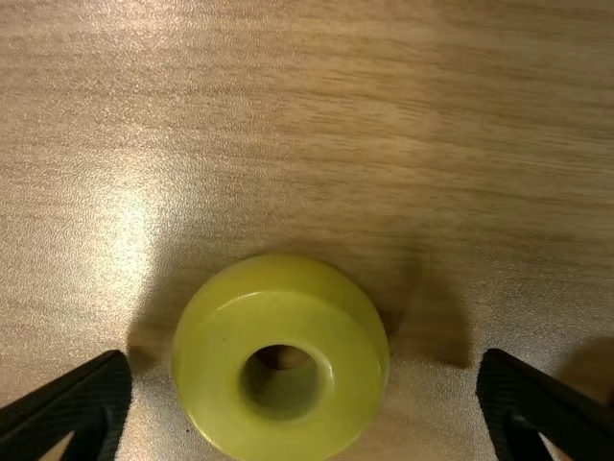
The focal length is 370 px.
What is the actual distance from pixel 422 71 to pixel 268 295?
0.059m

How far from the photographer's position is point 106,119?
0.277ft

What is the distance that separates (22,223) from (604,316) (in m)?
0.149

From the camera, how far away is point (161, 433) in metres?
0.104

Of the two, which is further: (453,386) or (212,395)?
(453,386)

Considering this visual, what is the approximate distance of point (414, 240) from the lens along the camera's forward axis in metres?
0.091

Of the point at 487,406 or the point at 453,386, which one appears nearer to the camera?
the point at 487,406

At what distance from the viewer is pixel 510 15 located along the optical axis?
3.13 inches

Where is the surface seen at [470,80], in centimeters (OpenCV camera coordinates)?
(3.8, -3.4, 8.3)

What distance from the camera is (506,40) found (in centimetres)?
8.1

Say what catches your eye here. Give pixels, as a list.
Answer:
- yellow ring (224, 359)

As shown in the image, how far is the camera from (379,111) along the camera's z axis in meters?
0.084

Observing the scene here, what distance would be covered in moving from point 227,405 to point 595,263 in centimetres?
9.5

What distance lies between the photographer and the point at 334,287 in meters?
0.079

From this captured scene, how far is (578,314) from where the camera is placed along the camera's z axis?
9.6 cm

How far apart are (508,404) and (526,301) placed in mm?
36

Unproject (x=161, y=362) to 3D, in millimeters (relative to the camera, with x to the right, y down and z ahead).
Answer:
(-37, 35, 99)
